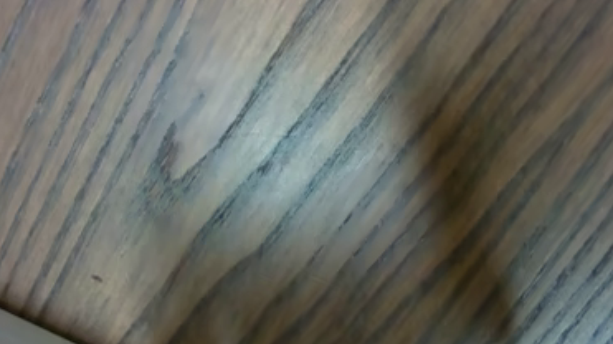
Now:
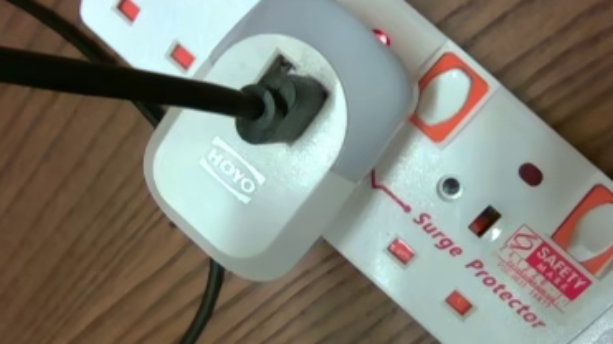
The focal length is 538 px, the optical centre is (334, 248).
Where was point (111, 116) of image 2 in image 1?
out of view
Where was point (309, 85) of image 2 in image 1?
out of view
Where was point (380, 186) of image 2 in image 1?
out of view
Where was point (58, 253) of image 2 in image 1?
out of view
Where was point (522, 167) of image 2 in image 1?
out of view
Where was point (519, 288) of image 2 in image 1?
out of view
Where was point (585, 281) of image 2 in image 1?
out of view
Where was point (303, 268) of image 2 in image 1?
out of view
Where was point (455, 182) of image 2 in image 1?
out of view
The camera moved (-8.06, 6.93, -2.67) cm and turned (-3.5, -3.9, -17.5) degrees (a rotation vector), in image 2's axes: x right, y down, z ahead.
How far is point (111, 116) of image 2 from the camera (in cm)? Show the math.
Same point in image 1: out of view, so can't triangulate
Estimated depth: about 19.6 cm
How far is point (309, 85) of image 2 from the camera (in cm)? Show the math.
Same point in image 1: out of view, so can't triangulate
Estimated depth: about 11.1 cm
